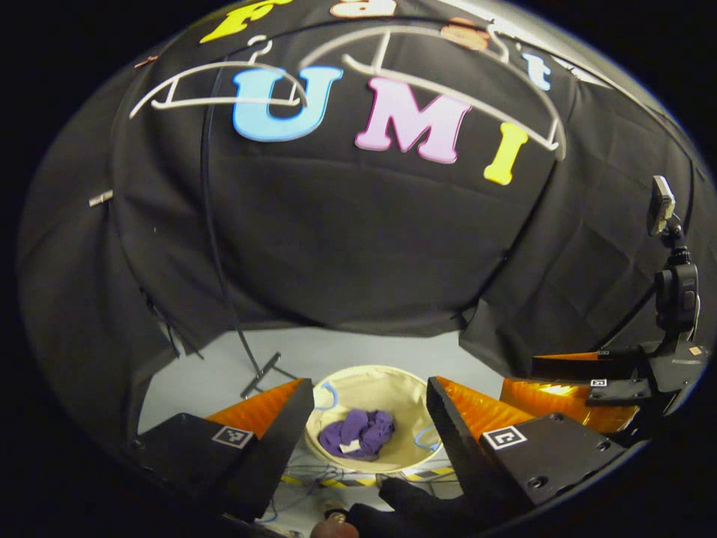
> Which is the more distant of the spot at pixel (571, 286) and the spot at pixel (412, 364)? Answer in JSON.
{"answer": "spot at pixel (412, 364)"}
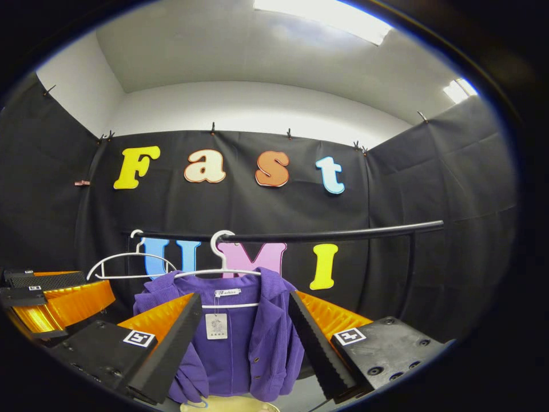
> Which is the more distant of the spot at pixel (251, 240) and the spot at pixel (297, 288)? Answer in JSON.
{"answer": "spot at pixel (297, 288)"}
